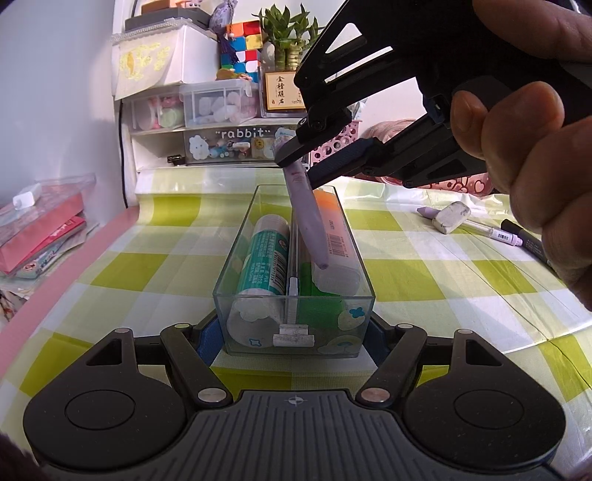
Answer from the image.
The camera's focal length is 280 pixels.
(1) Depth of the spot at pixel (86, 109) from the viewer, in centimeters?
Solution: 35.8 centimeters.
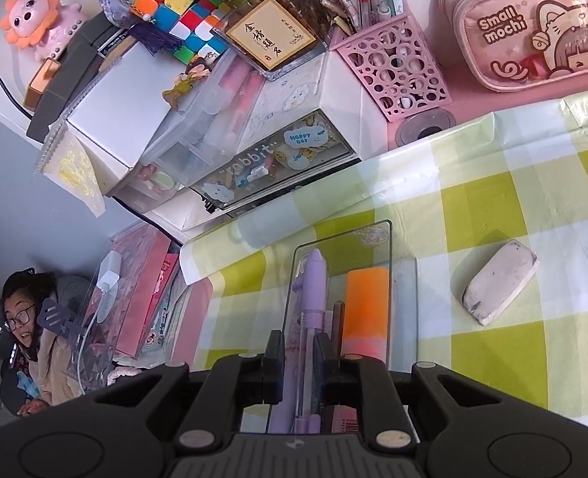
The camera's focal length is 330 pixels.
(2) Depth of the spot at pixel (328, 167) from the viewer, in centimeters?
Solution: 24.6 centimeters.
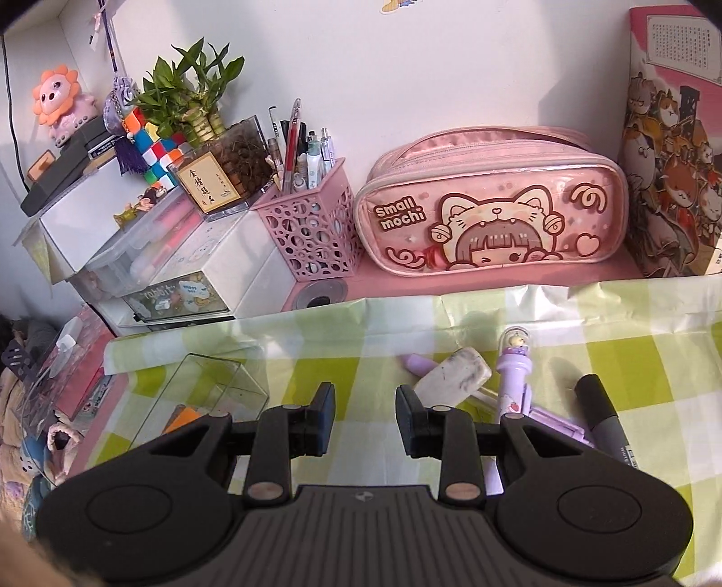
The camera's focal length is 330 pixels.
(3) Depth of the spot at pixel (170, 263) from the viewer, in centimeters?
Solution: 27.6 centimeters.
